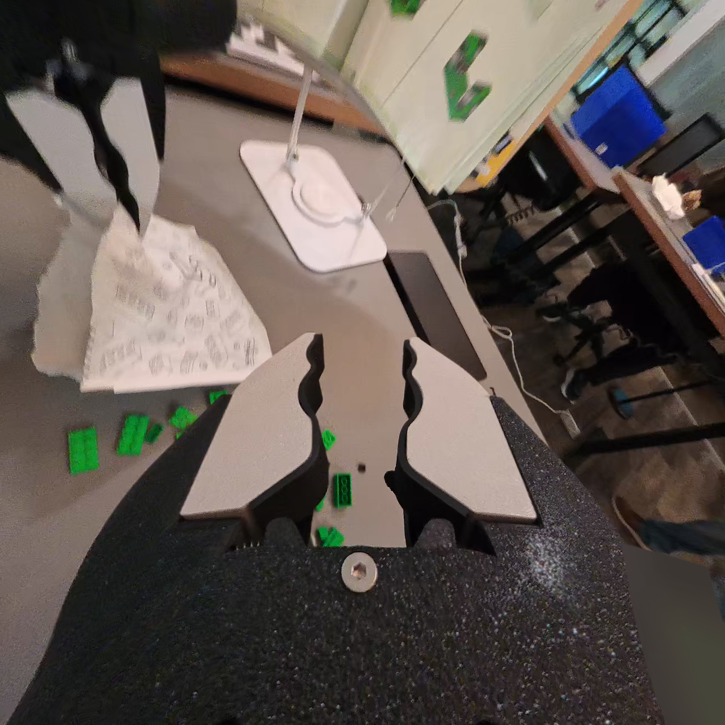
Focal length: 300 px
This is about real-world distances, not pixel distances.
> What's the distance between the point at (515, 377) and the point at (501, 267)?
around 62 cm
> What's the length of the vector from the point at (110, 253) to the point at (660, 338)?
around 169 cm
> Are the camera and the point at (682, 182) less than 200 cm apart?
no
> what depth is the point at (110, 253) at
around 19 cm
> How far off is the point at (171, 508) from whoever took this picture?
around 6 cm
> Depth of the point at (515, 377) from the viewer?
around 177 cm
